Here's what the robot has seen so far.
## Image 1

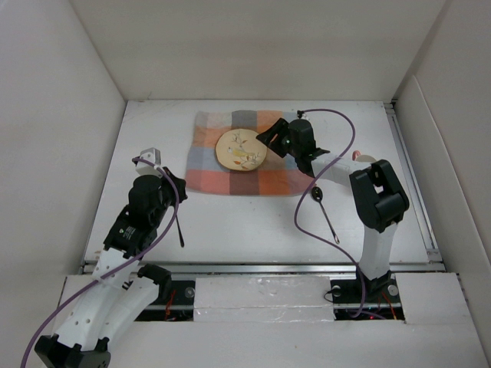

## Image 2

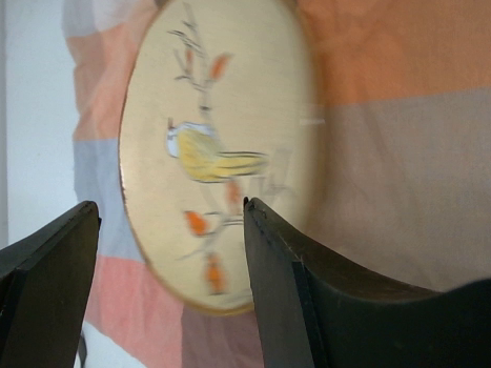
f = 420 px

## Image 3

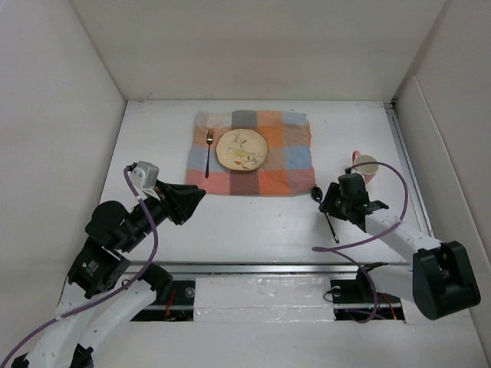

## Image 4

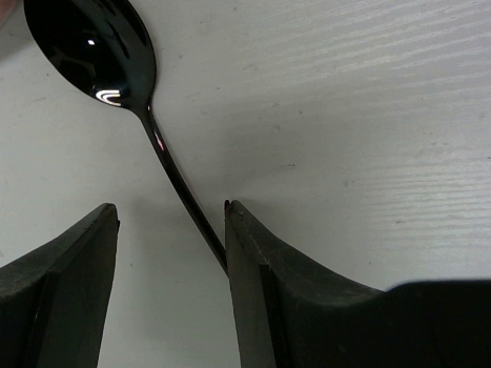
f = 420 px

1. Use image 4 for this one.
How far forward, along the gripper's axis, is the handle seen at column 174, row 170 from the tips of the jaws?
1.7 cm.
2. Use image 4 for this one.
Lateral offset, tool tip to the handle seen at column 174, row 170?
Right by 0.1 cm.
